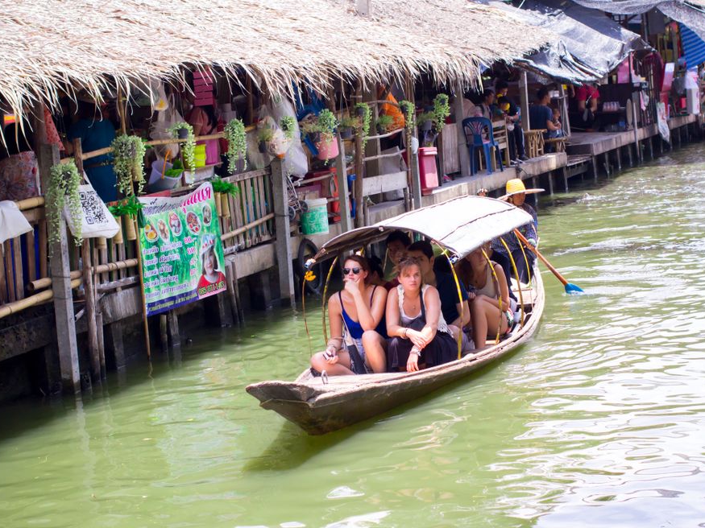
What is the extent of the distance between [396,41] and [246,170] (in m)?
3.01

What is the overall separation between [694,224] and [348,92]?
5.80 m

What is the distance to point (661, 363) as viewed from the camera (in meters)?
9.10

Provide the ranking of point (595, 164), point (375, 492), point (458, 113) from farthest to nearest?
point (595, 164), point (458, 113), point (375, 492)

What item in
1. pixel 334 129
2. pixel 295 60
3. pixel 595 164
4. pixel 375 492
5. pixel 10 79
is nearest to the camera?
pixel 375 492

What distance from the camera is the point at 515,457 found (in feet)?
23.4

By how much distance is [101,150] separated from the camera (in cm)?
993

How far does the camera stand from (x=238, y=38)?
37.7 ft

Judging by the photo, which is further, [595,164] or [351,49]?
[595,164]

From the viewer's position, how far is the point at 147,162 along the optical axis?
449 inches

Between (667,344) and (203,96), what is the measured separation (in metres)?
5.94

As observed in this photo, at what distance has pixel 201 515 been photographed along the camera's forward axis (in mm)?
6531

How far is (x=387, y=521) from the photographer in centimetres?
622

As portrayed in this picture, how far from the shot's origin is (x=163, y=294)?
10.6 m

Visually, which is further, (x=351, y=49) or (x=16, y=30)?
(x=351, y=49)

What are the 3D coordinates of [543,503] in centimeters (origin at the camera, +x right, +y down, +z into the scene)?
(111, 140, 626)

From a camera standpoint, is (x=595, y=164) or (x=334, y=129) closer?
(x=334, y=129)

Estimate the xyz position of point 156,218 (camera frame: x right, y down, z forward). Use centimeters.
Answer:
(-189, -44, 1050)

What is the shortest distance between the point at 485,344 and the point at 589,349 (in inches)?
42.0

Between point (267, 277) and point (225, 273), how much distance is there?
1231 mm

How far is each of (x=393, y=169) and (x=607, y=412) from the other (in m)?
8.50

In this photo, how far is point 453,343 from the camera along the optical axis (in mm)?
8729

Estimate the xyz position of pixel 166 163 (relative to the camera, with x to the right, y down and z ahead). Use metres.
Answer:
(-1.93, -1.04, 11.24)
